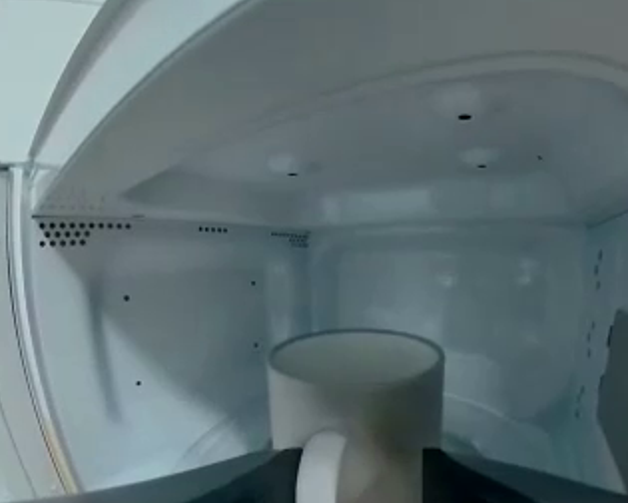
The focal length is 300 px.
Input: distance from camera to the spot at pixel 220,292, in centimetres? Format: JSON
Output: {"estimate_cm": 26.6}
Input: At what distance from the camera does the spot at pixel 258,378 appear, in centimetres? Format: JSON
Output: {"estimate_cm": 29.0}
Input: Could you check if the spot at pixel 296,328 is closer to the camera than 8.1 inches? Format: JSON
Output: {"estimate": false}
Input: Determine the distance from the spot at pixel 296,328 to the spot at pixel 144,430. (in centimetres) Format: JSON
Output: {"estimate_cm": 18.7}
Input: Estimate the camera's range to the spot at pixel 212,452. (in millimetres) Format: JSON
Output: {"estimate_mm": 191}
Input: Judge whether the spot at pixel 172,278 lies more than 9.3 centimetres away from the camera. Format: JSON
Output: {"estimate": true}
